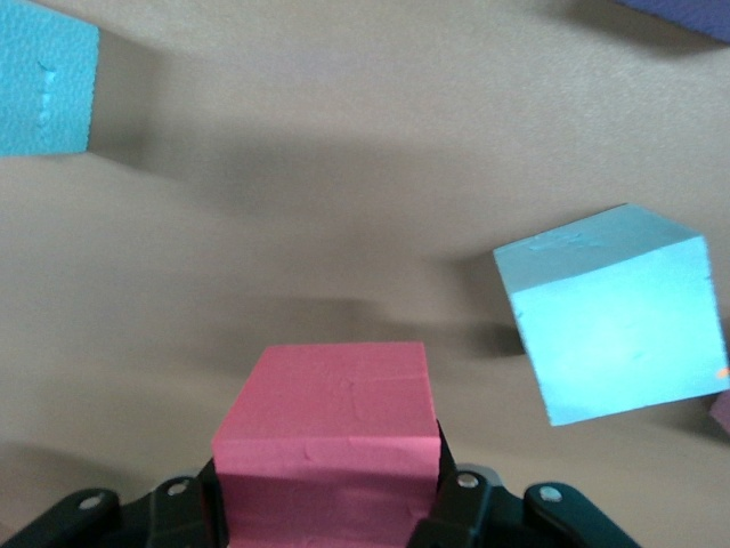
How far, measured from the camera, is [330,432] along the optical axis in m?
0.111

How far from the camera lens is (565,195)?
193 mm

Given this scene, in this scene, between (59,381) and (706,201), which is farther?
(59,381)

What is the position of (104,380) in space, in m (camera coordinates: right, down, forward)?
(-0.161, 0.064, 0.267)

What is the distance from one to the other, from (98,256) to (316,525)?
7.81 inches

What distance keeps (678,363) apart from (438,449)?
0.097 metres

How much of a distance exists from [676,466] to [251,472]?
0.227 m

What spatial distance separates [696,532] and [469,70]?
267 mm

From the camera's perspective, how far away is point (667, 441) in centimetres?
22.3

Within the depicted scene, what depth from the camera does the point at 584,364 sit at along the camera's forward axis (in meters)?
0.155

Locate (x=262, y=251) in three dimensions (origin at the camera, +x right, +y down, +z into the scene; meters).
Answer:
(-0.053, -0.012, 0.224)

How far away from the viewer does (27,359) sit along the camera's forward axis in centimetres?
27.2

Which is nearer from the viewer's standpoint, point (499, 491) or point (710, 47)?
point (499, 491)

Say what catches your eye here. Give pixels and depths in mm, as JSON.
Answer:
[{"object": "red block", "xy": [325, 417], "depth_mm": 117}]

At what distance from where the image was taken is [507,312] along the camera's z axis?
0.214 meters

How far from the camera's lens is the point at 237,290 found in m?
0.233

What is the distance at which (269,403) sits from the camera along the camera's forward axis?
0.411 ft

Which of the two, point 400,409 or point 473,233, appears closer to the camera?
point 400,409
